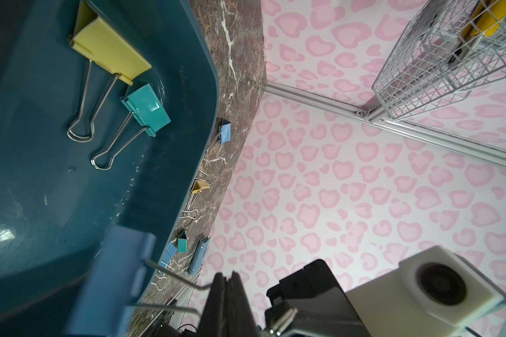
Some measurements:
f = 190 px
find the forward offset of the yellow binder clip @ (95, 40) from the fingertips along the gripper's axis
I need it in mm.

~83 millimetres.

Identify whether the yellow binder clip @ (95, 40) is left or right of the gripper in the image.

Left.

